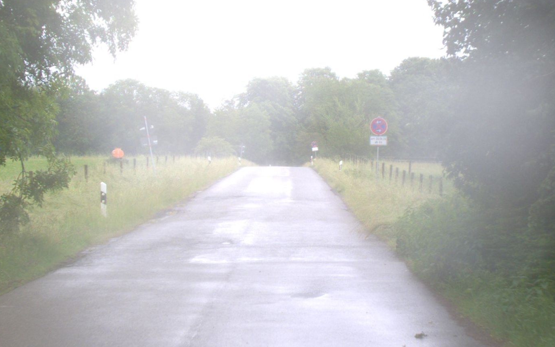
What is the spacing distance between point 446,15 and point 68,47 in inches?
305

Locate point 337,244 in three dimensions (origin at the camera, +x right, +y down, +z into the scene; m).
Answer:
(1.03, 1.21, 23.83)

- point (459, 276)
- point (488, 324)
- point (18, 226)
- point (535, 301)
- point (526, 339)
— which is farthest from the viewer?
point (18, 226)

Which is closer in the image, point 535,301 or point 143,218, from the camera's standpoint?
point 535,301

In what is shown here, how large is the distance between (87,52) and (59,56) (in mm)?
528

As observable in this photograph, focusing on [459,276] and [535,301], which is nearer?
[535,301]

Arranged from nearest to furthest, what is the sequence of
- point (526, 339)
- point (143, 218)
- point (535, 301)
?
point (526, 339) → point (535, 301) → point (143, 218)

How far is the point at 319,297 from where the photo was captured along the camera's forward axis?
1503 centimetres

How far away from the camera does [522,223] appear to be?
48.4 feet

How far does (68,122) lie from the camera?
64.9 feet

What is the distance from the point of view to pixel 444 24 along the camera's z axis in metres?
13.5

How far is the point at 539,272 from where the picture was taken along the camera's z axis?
12.5 metres

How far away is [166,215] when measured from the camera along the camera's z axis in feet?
114

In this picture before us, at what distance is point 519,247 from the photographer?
588 inches

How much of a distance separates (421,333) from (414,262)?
26.9 feet

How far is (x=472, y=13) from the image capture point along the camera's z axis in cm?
1344

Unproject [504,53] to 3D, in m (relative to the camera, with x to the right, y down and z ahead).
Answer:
(2.22, -1.16, 13.52)

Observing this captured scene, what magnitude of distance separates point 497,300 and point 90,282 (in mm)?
6348

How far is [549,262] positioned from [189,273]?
642 cm

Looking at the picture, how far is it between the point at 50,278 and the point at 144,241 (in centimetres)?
728

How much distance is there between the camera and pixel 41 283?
17.4 m

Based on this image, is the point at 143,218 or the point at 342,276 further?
the point at 143,218

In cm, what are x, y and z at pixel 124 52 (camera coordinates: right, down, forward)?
(-242, -191, 2193)
